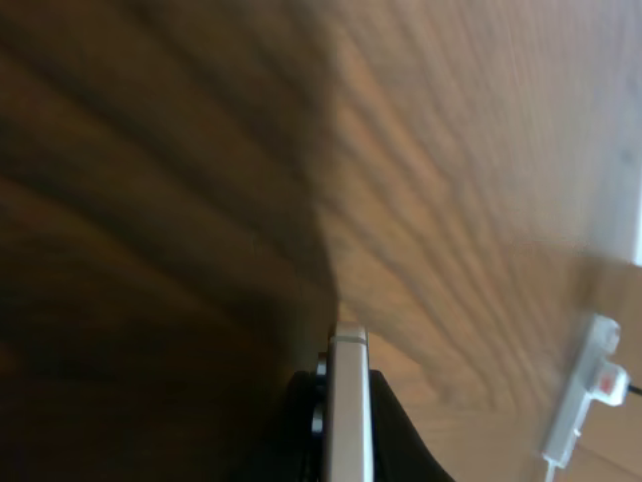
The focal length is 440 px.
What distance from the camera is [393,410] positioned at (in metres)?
0.074

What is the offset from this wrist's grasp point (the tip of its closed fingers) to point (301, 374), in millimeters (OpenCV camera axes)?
(-7, -6, -5)

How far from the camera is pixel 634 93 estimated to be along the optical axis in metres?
0.351

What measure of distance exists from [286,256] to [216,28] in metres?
0.043

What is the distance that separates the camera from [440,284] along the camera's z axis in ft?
0.494

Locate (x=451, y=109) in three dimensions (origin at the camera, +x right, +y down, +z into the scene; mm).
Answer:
(37, -38, 123)

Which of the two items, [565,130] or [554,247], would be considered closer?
[565,130]

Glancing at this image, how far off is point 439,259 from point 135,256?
0.104m

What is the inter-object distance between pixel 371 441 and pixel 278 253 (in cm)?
3.8

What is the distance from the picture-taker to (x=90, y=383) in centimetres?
6.4

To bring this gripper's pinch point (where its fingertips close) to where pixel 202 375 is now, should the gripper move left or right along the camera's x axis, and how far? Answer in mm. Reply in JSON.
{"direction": "left", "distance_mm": 25}

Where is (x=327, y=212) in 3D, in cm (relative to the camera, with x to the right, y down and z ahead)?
(0.1, -0.6, 9.4)

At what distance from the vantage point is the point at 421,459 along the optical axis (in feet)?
0.195

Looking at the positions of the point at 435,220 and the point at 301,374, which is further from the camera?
the point at 435,220

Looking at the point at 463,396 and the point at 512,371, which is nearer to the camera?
the point at 463,396

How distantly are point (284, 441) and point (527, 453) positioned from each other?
478 mm

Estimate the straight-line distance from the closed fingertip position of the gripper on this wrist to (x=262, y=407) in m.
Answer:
0.016

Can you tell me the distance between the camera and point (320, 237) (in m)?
0.095

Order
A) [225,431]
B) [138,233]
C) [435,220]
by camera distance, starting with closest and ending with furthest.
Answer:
1. [138,233]
2. [225,431]
3. [435,220]

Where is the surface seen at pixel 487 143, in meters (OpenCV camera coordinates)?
(0.058, -0.034, 0.148)

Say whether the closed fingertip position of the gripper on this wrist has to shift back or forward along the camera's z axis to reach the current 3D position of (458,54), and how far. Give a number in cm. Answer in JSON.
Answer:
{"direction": "forward", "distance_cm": 2.2}

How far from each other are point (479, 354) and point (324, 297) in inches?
5.47

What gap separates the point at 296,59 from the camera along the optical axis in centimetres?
7.7

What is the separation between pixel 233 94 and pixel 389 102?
44 mm

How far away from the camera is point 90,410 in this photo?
65 millimetres

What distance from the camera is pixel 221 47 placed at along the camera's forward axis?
0.065 m

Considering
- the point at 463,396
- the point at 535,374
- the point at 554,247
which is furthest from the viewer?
the point at 535,374
